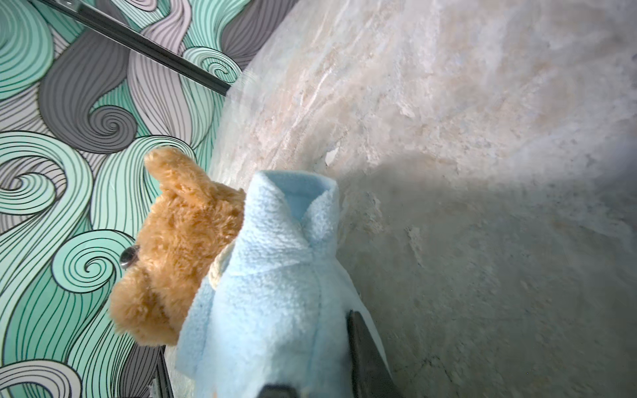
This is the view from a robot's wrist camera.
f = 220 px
Seen from the wrist camera, should the robot steer its gripper right or left to retreat from the shaggy golden-brown plush teddy bear? Return JSON.
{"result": "right"}
Tapping the shaggy golden-brown plush teddy bear on its right edge sends it which way, toward the centre or away from the centre of the image? Return JSON.
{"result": "away from the centre"}
